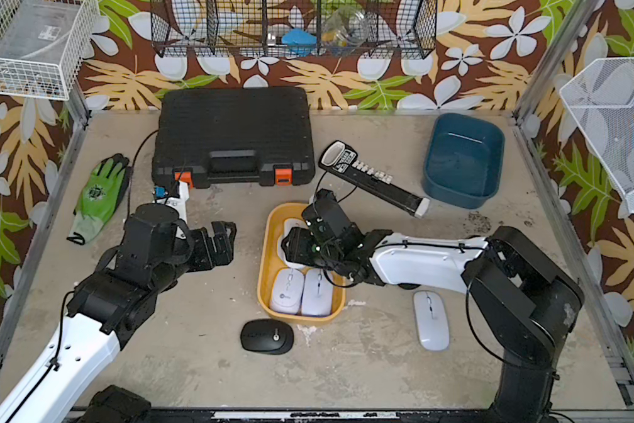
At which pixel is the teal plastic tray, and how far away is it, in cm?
(465, 152), 116.7 cm
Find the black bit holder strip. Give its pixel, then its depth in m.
(338, 156), 1.122 m
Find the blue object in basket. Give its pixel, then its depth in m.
(300, 42), 0.957 m
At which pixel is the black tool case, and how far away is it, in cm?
(263, 135), 108.1 cm
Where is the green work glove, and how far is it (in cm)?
(109, 182), 106.4 cm
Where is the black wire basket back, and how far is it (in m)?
(220, 7), 0.994 m
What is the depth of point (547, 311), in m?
0.50
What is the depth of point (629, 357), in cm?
89.0
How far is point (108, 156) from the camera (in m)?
1.11
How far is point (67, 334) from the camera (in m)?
0.50
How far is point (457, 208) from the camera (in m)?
1.04
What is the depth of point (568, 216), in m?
1.08
